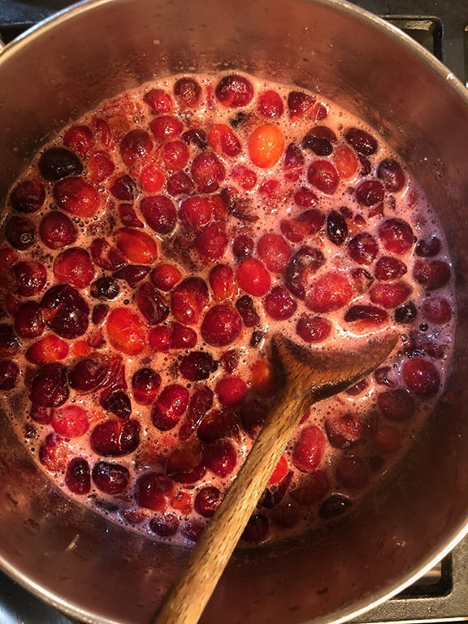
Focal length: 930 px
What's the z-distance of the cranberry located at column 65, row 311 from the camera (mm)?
365 mm.
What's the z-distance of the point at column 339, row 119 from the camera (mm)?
378 mm.
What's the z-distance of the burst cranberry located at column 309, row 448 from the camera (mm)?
370 mm.
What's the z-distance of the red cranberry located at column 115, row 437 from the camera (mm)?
370 mm.
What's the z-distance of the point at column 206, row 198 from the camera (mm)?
375 mm.
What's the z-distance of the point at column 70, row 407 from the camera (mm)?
371 mm.
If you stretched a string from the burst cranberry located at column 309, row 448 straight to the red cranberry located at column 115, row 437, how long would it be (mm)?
77 mm.
